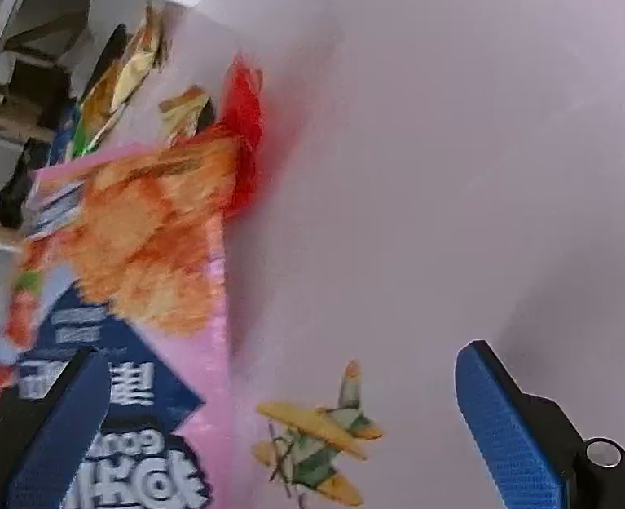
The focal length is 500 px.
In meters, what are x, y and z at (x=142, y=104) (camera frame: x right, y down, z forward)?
(-0.158, -0.139, 0.435)

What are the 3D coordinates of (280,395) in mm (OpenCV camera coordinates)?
(-12, 57, 200)

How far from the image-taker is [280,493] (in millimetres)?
185

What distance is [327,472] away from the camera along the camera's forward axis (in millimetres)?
173

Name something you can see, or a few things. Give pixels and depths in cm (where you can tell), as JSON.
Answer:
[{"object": "pink table", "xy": [517, 95], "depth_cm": 15.5}, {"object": "red wrapper", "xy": [249, 126]}]

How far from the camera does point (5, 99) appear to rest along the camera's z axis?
174.8cm

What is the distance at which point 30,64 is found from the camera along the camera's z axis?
1.954 m

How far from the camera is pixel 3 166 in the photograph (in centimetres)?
219.2

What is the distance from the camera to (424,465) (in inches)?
5.84

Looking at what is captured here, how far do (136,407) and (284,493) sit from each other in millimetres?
68

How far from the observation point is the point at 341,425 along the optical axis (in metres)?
0.175

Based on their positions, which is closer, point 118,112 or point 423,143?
point 423,143

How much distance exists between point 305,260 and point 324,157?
0.152ft

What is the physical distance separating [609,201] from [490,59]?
7.0cm

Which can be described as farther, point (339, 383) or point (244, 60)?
point (244, 60)

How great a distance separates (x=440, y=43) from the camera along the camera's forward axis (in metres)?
0.183

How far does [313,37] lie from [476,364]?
20.0 cm

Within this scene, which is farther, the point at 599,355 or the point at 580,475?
the point at 599,355
